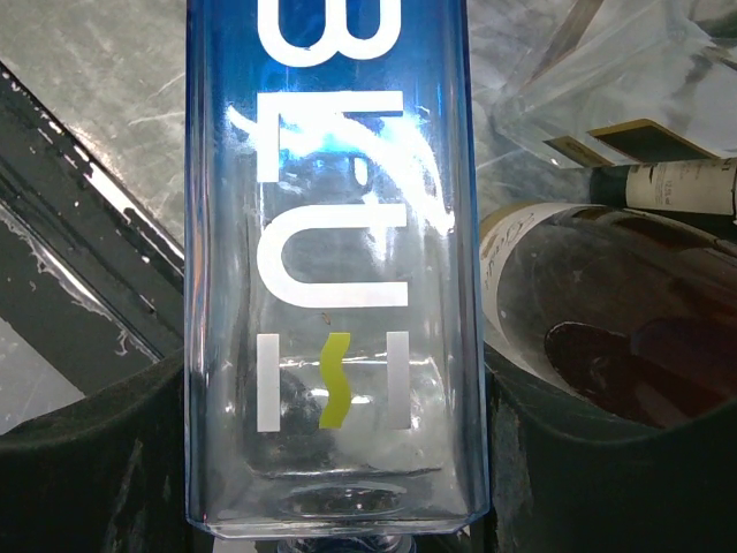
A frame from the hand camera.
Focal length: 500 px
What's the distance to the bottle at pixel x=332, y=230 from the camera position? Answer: 96 mm
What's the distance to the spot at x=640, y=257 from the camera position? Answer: 146 mm
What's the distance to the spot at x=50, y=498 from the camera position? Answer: 58 mm
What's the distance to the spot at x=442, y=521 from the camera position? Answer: 90 mm
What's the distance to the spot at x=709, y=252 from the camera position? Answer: 133 mm
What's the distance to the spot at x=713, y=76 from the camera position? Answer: 128 mm
